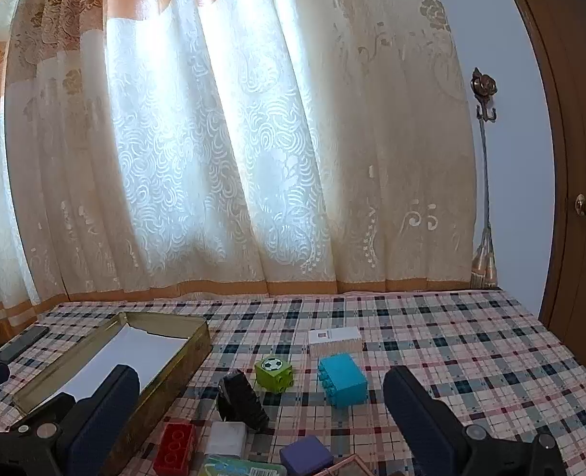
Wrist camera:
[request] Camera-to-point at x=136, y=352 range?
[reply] 16.5 inches or so.
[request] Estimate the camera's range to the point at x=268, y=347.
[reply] The point at x=268, y=347 sits about 17.4 inches away.
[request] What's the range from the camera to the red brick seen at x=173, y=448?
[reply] The red brick seen at x=173, y=448 sits about 8.8 inches away.
